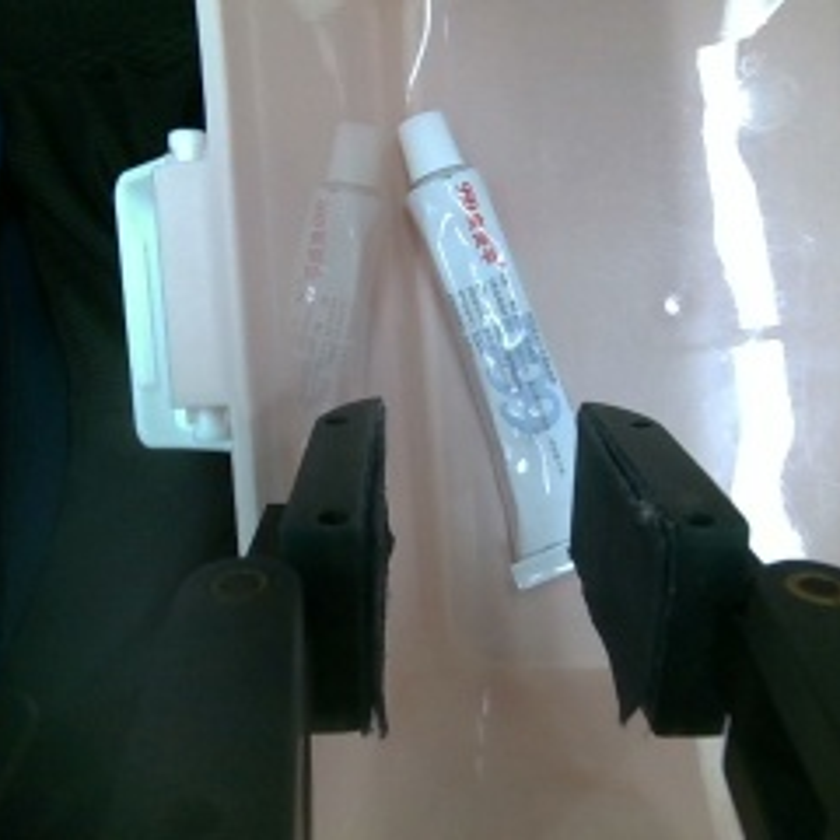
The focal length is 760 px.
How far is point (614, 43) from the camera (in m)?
0.207
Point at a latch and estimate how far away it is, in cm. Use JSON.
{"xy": [183, 299], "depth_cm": 9.9}
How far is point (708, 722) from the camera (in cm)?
7.9
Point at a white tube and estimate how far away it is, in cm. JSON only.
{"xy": [488, 316], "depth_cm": 19.8}
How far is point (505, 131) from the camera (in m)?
0.214
